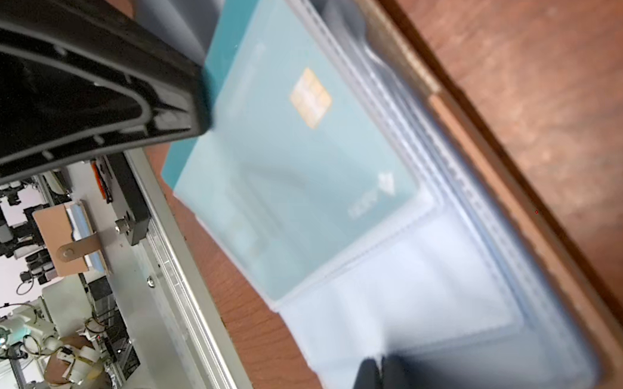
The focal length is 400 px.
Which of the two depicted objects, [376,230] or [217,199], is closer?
[376,230]

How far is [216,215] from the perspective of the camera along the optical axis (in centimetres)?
15.5

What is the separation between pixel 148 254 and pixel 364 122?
0.300m

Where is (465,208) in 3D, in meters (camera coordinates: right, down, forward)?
(0.025, 0.002, 0.061)

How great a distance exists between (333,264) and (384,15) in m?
0.060

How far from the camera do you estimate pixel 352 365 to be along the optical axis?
0.120m

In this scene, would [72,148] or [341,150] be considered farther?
[72,148]

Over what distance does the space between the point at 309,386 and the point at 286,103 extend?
120mm

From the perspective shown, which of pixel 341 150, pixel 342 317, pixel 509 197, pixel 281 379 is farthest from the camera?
pixel 281 379

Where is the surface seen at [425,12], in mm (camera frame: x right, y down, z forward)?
(18, -27, 61)

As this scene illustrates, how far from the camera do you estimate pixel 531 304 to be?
2.31 inches

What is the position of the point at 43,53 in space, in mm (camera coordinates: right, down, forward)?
(-63, -33, 109)

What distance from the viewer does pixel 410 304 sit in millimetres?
84

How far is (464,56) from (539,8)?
1.4cm

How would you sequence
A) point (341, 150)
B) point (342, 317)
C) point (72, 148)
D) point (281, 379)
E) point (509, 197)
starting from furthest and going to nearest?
point (281, 379) > point (72, 148) > point (342, 317) > point (341, 150) > point (509, 197)

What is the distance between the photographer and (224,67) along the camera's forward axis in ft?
0.332

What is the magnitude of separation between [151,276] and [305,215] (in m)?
0.275

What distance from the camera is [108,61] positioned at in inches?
4.10

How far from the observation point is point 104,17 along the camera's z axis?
0.353 ft

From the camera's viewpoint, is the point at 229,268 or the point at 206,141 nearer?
the point at 206,141

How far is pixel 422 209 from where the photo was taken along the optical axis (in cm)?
6.8

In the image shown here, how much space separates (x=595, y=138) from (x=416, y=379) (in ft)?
0.224

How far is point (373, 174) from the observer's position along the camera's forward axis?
74 mm
